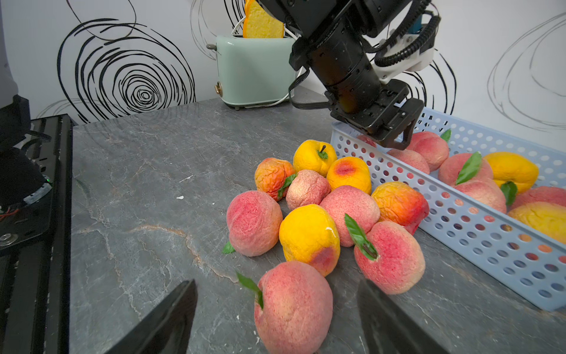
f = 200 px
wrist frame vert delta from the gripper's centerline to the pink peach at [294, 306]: 65 mm down
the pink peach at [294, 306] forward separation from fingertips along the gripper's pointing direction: 33 mm
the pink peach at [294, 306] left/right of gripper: right
